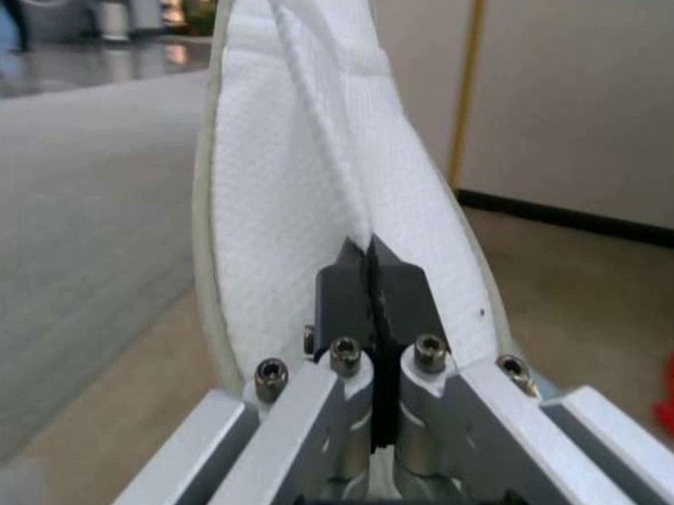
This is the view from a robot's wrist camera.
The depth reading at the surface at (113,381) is 64.3 cm.
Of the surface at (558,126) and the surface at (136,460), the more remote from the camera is the surface at (558,126).
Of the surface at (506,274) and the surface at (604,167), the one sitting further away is the surface at (604,167).
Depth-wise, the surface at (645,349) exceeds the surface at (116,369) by 13.8 cm.
